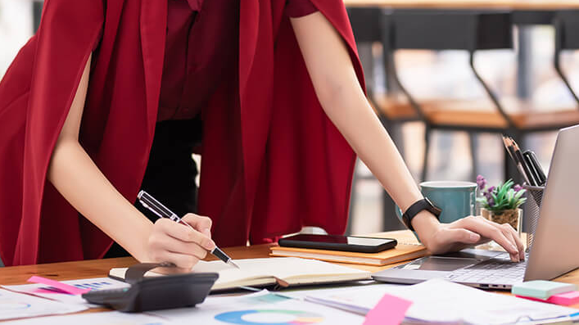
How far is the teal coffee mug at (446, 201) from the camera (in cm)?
322.6
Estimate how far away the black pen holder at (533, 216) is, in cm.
308.2
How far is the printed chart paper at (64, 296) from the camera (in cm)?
289.6
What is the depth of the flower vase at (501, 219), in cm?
319.9
